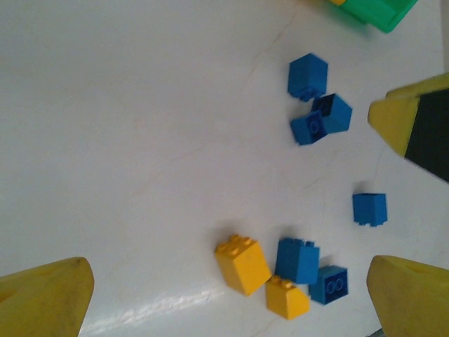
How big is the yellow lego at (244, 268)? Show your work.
Physical span ≈ 5.2 cm
Edges: (232, 236), (253, 292)
Span in pixels = √((253 − 232)² + (292 − 236)²) = 60 px
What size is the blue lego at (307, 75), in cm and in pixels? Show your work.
Physical span ≈ 5.2 cm
Edges: (306, 101), (309, 53)
Span in pixels = √((309 − 306)² + (101 − 53)²) = 48 px
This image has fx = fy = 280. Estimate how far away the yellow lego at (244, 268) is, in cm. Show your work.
Depth = focal length × physical span / span in pixels = 280 × 5.2 / 60 = 24.3 cm
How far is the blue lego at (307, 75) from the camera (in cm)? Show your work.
Depth = focal length × physical span / span in pixels = 280 × 5.2 / 48 = 30.3 cm
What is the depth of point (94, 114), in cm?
20.6
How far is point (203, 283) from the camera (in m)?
0.250
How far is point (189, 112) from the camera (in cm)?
25.0
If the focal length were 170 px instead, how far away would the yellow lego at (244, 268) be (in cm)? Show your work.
Depth = focal length × physical span / span in pixels = 170 × 5.2 / 60 = 14.7 cm
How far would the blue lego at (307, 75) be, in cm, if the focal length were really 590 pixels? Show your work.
Depth = focal length × physical span / span in pixels = 590 × 5.2 / 48 = 63.9 cm
